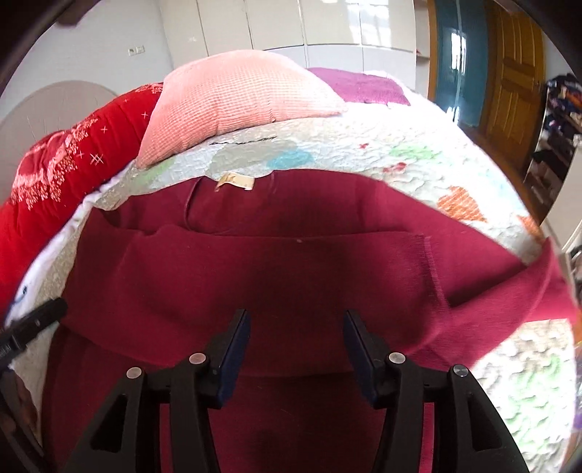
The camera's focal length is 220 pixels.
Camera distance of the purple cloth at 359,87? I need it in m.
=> 0.454
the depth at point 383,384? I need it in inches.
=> 2.6
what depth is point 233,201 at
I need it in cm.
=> 21.8
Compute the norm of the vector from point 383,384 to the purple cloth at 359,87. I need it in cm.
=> 65.5
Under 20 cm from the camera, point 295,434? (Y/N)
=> Y
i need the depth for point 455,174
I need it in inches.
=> 7.9
